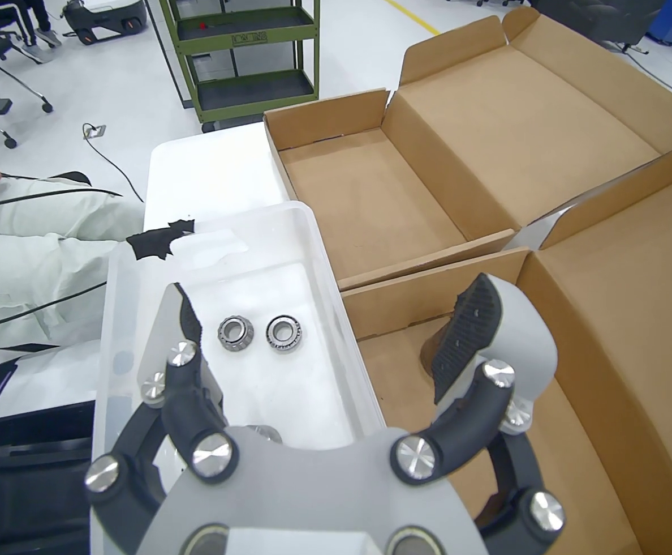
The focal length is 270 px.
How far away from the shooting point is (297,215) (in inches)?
10.84

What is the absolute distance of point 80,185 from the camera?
22.04 inches

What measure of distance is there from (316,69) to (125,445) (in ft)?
5.274

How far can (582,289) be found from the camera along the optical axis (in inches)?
9.41

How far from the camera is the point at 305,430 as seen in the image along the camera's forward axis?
259mm

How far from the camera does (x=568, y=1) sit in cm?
183.9

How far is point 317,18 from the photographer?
3.608 feet

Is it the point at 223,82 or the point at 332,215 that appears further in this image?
the point at 223,82

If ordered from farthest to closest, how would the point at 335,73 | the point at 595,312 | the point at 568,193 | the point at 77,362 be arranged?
the point at 335,73 > the point at 77,362 > the point at 568,193 > the point at 595,312

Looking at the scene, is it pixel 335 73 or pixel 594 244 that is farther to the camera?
pixel 335 73

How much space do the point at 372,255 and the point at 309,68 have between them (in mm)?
1764

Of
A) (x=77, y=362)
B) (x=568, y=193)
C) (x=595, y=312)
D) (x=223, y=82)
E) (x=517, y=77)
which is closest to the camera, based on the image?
(x=595, y=312)

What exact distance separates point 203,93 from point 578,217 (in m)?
1.769

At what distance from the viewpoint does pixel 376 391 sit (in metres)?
0.274

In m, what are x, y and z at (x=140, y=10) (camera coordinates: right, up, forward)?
(-1.748, 2.379, 2.057)

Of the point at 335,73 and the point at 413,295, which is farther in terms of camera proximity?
the point at 335,73

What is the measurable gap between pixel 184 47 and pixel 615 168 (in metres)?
1.509

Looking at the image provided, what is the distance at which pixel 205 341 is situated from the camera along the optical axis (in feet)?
0.979

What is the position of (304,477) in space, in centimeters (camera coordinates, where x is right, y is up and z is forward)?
(-0.7, -4.1, 5.5)

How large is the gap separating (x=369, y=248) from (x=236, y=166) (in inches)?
10.56

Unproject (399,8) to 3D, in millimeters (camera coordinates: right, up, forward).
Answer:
(590, 2501, 2294)

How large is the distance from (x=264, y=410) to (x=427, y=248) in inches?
10.44

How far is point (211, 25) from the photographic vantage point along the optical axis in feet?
3.796
